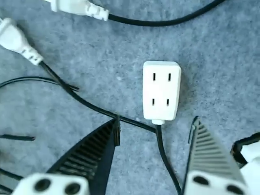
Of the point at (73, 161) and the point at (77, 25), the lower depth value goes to the point at (73, 161).
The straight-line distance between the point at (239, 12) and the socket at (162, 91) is 8cm.
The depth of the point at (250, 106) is 17cm.
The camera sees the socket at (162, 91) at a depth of 15cm.
